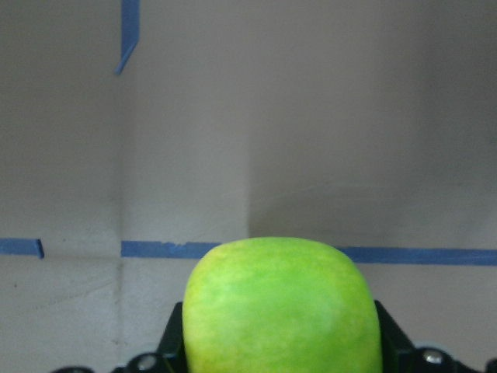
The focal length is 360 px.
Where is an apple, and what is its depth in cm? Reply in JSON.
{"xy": [275, 305], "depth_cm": 12.6}
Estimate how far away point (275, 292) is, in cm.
12.9
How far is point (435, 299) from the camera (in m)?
0.215
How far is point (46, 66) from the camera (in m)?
0.198
